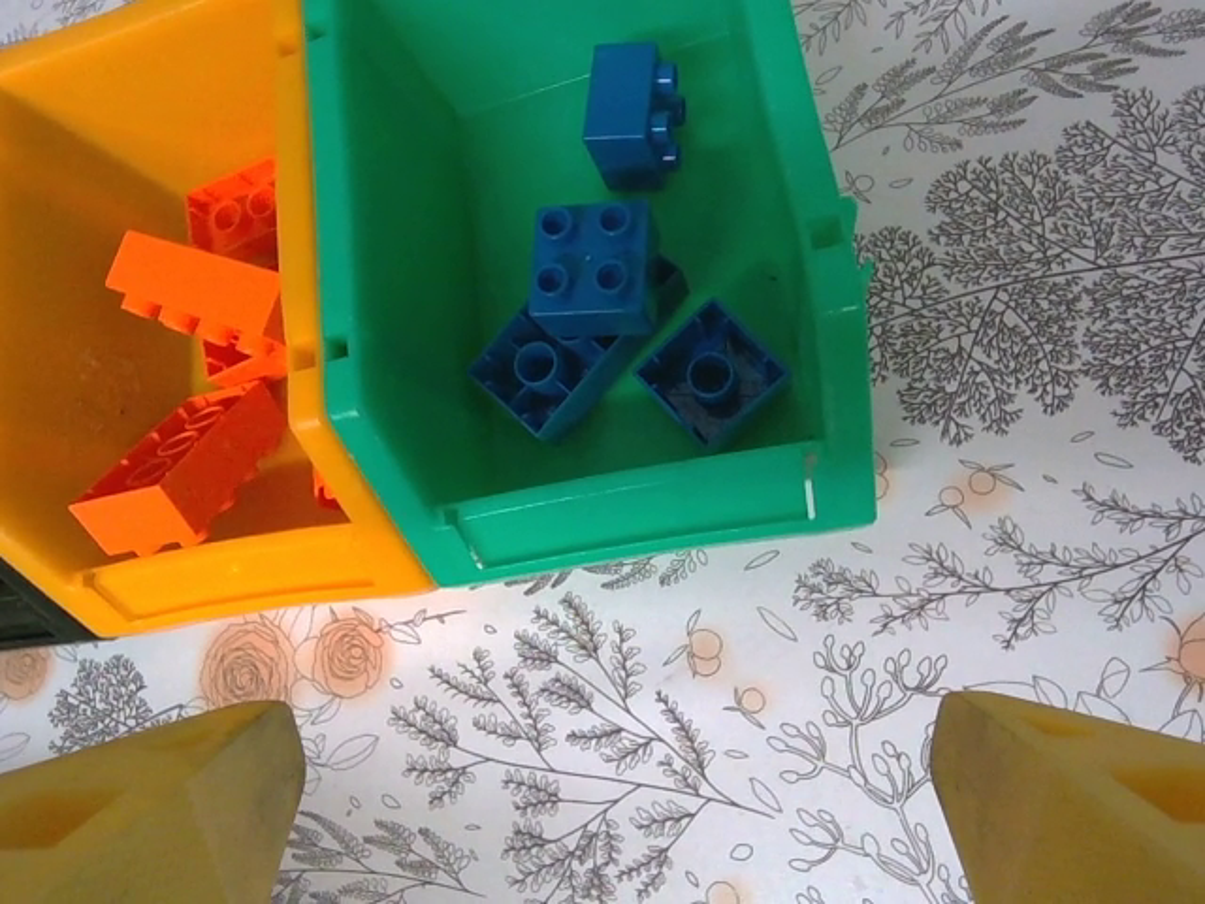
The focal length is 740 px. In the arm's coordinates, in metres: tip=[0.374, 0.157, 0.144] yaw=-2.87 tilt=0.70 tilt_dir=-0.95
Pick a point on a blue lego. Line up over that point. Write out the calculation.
Blue lego: at (708, 375)
Spot straight below the gripper: (737, 660)
Gap right in the image ~ -0.002 m
Gap up in the image ~ 0.080 m
Image right, in the arm's axes = (cos(yaw), sin(yaw)) = (cos(-2.87), sin(-2.87)) = (-0.963, -0.268)
Image up, in the arm's axes = (-sin(yaw), cos(yaw)) = (0.268, -0.963)
Move = gap right * image right + gap up * image up = -0.002 * (-0.963, -0.268) + 0.080 * (0.268, -0.963) = (0.023, -0.077) m
Target = tip + move = (0.374, 0.157) + (0.023, -0.077) = (0.397, 0.080) m
Distance to move = sqrt(0.023**2 + (-0.077)**2) = 0.080 m
Lined up before moving (within 0.02 m)? 0.080 >= 0.02, so no
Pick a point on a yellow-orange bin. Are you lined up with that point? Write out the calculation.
Yellow-orange bin: at (136, 104)
Spot straight below the gripper: (737, 660)
Gap right in the image ~ -0.175 m
Gap up in the image ~ 0.177 m
Image right, in the arm's axes = (cos(yaw), sin(yaw)) = (cos(-2.87), sin(-2.87)) = (-0.963, -0.268)
Image up, in the arm's axes = (-sin(yaw), cos(yaw)) = (0.268, -0.963)
Move = gap right * image right + gap up * image up = -0.175 * (-0.963, -0.268) + 0.177 * (0.268, -0.963) = (0.216, -0.124) m
Target = tip + move = (0.374, 0.157) + (0.216, -0.124) = (0.590, 0.033) m
Distance to move = sqrt(0.216**2 + (-0.124)**2) = 0.249 m
Lined up (within 0.02 m)? 0.249 >= 0.02, so no
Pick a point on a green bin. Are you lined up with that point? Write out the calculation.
Green bin: at (445, 102)
Spot straight below the gripper: (737, 660)
Gap right in the image ~ -0.085 m
Gap up in the image ~ 0.186 m
Image right, in the arm's axes = (cos(yaw), sin(yaw)) = (cos(-2.87), sin(-2.87)) = (-0.963, -0.268)
Image up, in the arm's axes = (-sin(yaw), cos(yaw)) = (0.268, -0.963)
Move = gap right * image right + gap up * image up = -0.085 * (-0.963, -0.268) + 0.186 * (0.268, -0.963) = (0.132, -0.156) m
Target = tip + move = (0.374, 0.157) + (0.132, -0.156) = (0.506, 0.001) m
Distance to move = sqrt(0.132**2 + (-0.156)**2) = 0.204 m
Lined up (within 0.02 m)? 0.204 >= 0.02, so no
